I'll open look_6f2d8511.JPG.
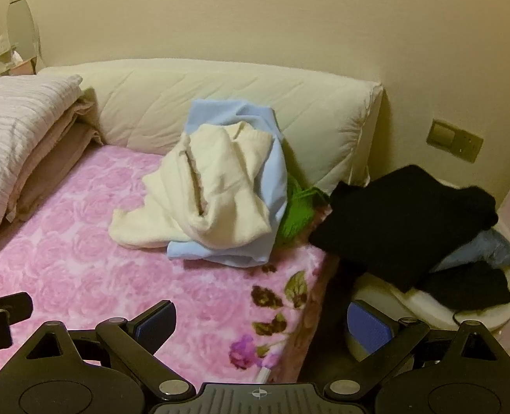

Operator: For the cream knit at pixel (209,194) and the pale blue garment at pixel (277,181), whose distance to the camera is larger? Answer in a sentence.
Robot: Seen from the camera, of the cream knit at pixel (209,194) and the pale blue garment at pixel (277,181) the further one is the pale blue garment.
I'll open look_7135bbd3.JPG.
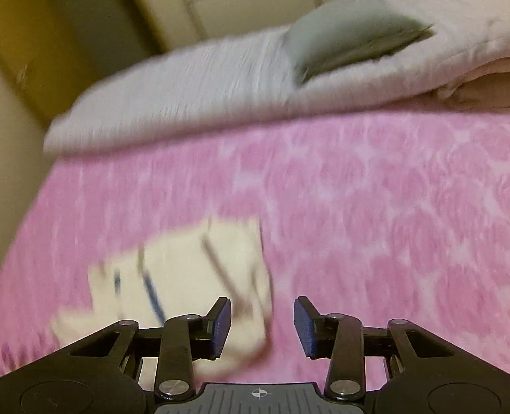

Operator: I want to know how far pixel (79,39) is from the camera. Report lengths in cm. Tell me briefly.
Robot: The distance between the lens and pixel (79,39) is 174.4 centimetres.
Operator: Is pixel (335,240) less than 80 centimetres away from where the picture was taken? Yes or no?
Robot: Yes
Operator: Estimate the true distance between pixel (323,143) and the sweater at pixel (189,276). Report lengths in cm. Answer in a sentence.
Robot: In the real scene, pixel (323,143) and the sweater at pixel (189,276) are separated by 45.0 centimetres, point to point.
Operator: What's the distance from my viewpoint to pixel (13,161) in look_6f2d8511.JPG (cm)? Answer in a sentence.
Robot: The camera sees pixel (13,161) in look_6f2d8511.JPG at a depth of 64.0 centimetres.
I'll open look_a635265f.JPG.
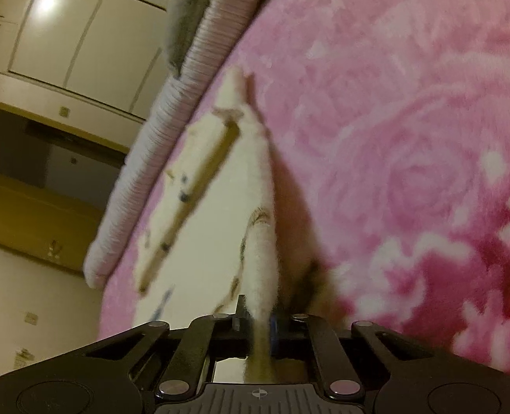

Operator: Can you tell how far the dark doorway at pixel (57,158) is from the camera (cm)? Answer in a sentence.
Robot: In this image, the depth of the dark doorway at pixel (57,158) is roughly 257.3 centimetres.
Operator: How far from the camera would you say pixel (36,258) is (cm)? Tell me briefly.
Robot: Pixel (36,258) appears at a camera distance of 186.1 centimetres.
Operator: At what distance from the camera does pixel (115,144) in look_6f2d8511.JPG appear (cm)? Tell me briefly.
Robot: Pixel (115,144) in look_6f2d8511.JPG is at a depth of 97.6 centimetres.
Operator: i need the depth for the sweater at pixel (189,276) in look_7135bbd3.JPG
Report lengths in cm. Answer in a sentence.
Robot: From the lens, the sweater at pixel (189,276) in look_7135bbd3.JPG is about 58.9 centimetres away.
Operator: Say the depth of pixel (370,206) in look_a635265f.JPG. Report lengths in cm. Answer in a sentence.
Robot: The photo places pixel (370,206) in look_a635265f.JPG at a depth of 17.7 centimetres.
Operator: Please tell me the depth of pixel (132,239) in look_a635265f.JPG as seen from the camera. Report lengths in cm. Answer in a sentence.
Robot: Looking through the camera, pixel (132,239) in look_a635265f.JPG is about 102.5 centimetres away.
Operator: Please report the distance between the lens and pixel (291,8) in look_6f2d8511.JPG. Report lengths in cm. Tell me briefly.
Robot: The depth of pixel (291,8) in look_6f2d8511.JPG is 69.5 centimetres.
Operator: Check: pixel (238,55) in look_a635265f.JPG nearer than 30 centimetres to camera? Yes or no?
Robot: No
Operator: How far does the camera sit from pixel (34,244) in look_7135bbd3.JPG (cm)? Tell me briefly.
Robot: Pixel (34,244) in look_7135bbd3.JPG sits 85.2 centimetres from the camera.
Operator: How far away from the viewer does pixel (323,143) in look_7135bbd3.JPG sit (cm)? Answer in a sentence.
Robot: From the lens, pixel (323,143) in look_7135bbd3.JPG is about 71.0 centimetres away.
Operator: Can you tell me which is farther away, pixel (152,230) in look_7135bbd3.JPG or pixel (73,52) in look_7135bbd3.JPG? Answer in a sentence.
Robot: Looking at pixel (152,230) in look_7135bbd3.JPG and pixel (73,52) in look_7135bbd3.JPG, the one further back is pixel (73,52) in look_7135bbd3.JPG.
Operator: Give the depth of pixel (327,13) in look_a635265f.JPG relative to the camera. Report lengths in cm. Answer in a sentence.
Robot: In camera coordinates, pixel (327,13) in look_a635265f.JPG has a depth of 33.7 centimetres.
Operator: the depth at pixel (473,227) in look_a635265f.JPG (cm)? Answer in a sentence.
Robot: Measured from the camera, pixel (473,227) in look_a635265f.JPG is 11.0 centimetres away.
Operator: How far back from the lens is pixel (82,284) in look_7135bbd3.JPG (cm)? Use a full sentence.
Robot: The camera's distance to pixel (82,284) in look_7135bbd3.JPG comes out to 66.6 centimetres.
